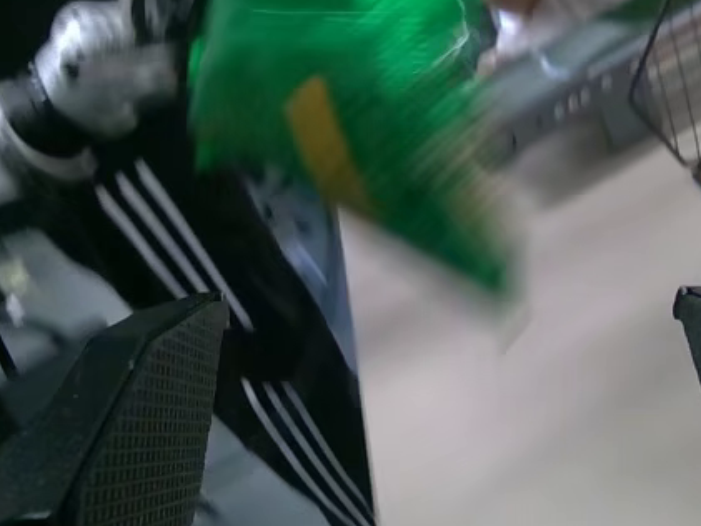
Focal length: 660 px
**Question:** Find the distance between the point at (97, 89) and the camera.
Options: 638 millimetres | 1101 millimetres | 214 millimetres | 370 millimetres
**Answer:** 370 millimetres

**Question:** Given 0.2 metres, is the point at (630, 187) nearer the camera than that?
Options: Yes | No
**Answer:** No

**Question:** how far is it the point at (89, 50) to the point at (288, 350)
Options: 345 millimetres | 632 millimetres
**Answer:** 632 millimetres

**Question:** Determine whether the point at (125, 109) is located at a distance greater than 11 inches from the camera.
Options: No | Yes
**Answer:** Yes

